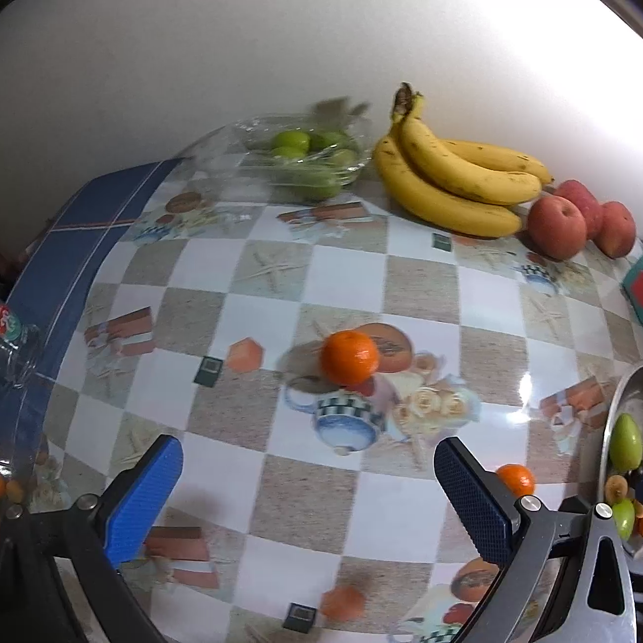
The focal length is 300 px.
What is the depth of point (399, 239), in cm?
26.9
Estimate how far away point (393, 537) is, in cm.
17.2
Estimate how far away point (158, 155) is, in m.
0.395
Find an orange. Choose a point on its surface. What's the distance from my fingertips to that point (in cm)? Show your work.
Where the fingertips would meet: pixel (305, 427), depth ≈ 13.1 cm
Orange: pixel (348, 355), depth ≈ 19.5 cm
Ahead = object depth - fingertip depth = 19.5 - 13.1 = 6.4 cm
Right of the fingertips ≈ 2.8 cm
Down from the fingertips ≈ -3.0 cm
Distance = sqrt(ahead^2 + right^2 + down^2) = sqrt(6.4^2 + 2.8^2 + (-3.0)^2) = 7.6 cm
